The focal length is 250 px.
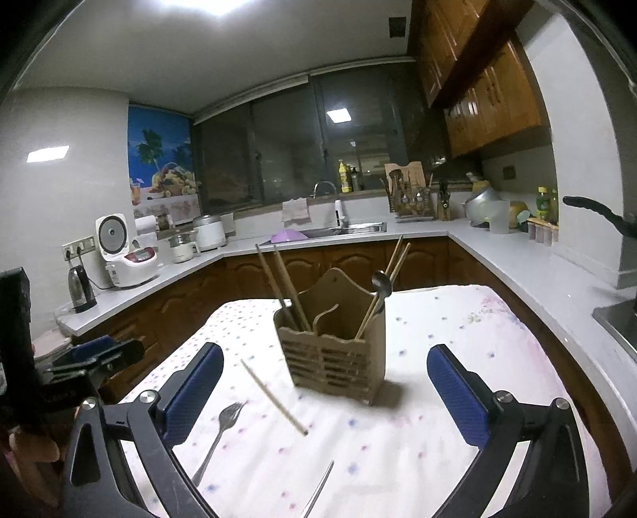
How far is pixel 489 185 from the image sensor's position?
52.22 inches

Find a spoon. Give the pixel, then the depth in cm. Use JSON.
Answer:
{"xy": [380, 285], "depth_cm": 29.4}

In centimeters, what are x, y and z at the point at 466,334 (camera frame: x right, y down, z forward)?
(28.6, 12.1, 42.0)

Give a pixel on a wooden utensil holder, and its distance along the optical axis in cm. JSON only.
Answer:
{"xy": [333, 351], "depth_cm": 31.7}

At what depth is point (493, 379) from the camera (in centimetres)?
29.0

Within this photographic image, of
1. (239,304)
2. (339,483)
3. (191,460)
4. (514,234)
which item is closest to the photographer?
(339,483)

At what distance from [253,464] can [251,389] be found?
0.512ft

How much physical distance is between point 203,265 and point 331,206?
1.037 metres

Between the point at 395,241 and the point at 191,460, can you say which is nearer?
the point at 191,460

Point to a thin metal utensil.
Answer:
(317, 493)

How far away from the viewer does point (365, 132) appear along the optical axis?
1779 mm

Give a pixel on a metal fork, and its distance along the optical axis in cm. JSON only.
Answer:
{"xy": [219, 434], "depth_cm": 28.1}

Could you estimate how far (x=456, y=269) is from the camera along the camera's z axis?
1093mm

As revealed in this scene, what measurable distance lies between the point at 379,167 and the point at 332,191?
43.9 centimetres

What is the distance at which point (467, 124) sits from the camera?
3.625ft

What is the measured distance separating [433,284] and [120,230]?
1.951m

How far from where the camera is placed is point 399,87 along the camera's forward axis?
1.562 m

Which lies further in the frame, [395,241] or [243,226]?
[243,226]

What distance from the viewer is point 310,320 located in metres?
0.390

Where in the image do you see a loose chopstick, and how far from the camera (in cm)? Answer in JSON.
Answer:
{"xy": [273, 398], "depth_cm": 35.5}

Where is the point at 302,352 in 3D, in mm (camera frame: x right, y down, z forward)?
(-29, 113, 344)

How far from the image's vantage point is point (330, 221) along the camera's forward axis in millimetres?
1893
